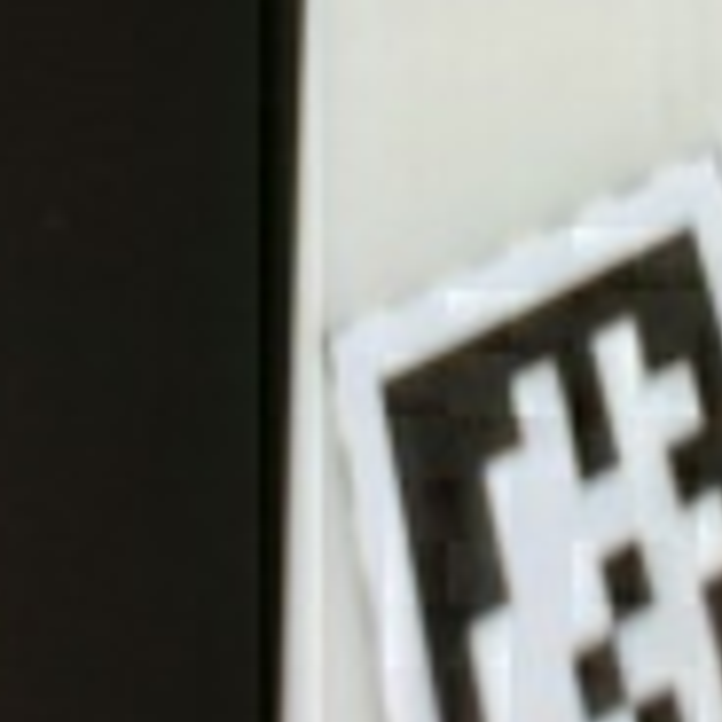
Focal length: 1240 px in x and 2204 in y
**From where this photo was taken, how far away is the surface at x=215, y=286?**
0.158 meters

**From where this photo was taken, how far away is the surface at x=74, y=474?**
0.152 meters

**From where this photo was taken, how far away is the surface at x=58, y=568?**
0.149 meters

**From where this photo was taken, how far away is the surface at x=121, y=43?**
0.169 meters

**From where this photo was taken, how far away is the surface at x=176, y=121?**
0.165 meters

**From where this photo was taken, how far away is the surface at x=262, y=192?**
0.161 meters

